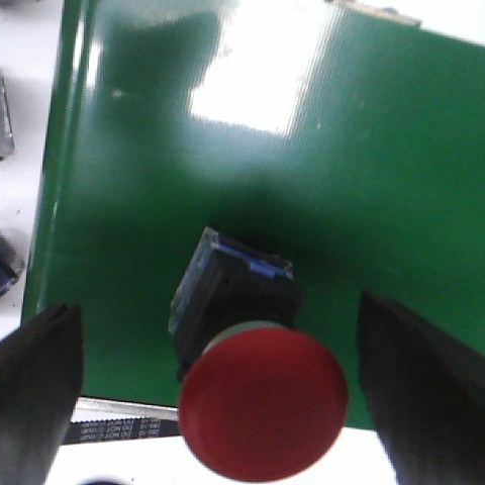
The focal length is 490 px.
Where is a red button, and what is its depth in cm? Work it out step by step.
Location: (264, 398)
Endpoints: (180, 405), (347, 405)
Span in the image = 347 - 180 = 167 px
Actual span: about 3.7 cm
Distance from the camera = focal length * actual span / span in the image = 490 * 3.7 / 167 = 10.9 cm
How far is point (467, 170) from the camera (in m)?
0.18
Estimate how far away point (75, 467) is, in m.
0.28
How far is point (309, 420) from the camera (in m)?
0.11
